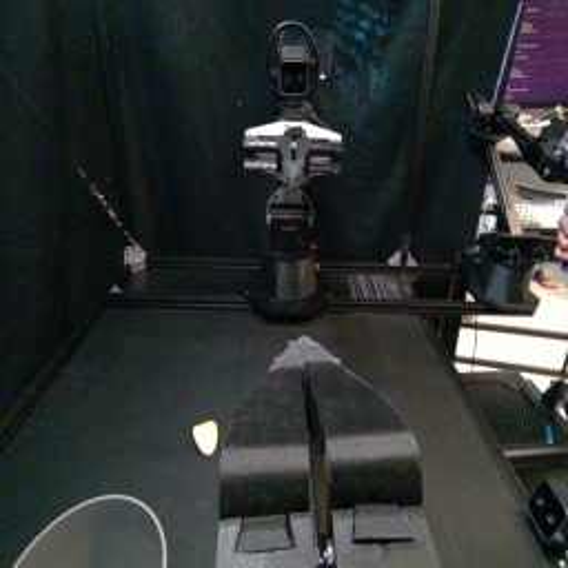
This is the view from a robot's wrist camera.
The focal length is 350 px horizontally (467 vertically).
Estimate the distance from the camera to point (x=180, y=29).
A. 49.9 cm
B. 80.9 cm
B. 80.9 cm
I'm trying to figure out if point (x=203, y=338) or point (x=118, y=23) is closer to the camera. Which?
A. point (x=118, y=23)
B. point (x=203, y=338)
B. point (x=203, y=338)
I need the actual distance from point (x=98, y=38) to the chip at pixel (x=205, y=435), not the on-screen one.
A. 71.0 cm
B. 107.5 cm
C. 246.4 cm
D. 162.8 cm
A. 71.0 cm
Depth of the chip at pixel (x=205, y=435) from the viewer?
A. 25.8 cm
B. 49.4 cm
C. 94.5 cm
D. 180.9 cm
B. 49.4 cm
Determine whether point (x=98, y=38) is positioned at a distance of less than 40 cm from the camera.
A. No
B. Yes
A. No
